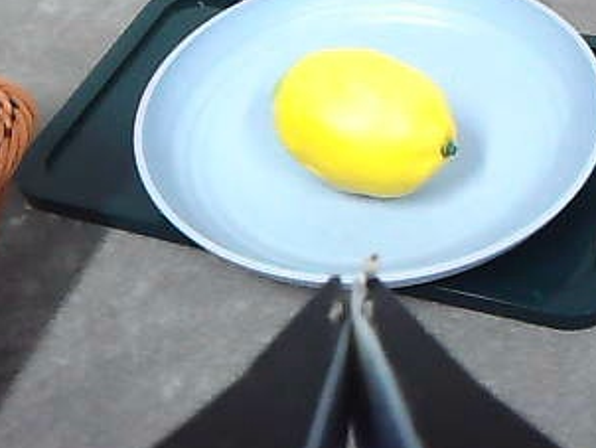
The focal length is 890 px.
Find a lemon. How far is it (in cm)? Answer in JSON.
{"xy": [366, 121], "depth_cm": 33.2}
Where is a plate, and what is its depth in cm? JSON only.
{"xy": [520, 75], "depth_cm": 40.2}
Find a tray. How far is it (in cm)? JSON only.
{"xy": [567, 277], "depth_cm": 33.1}
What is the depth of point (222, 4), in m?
0.487
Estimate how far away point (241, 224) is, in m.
0.361
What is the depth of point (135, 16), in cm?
49.5
